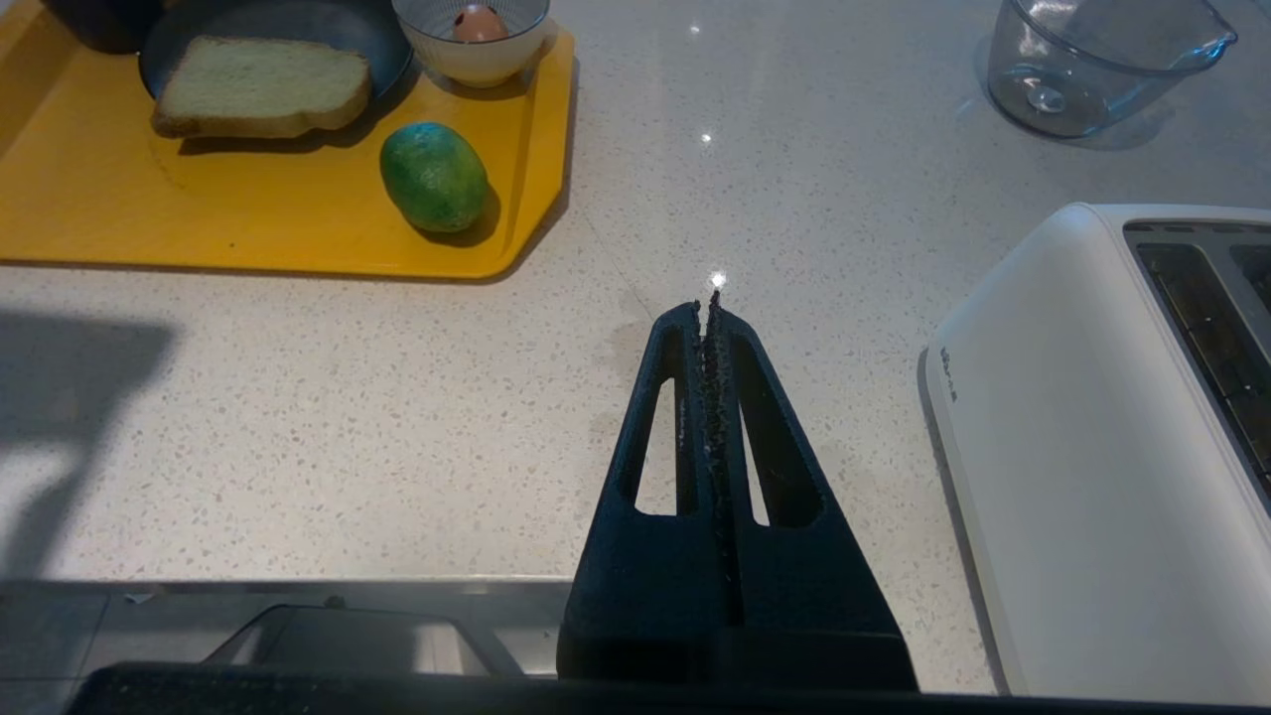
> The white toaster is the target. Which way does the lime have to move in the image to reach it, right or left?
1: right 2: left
1
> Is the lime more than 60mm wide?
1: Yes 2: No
1
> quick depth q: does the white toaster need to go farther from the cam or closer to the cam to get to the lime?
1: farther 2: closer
1
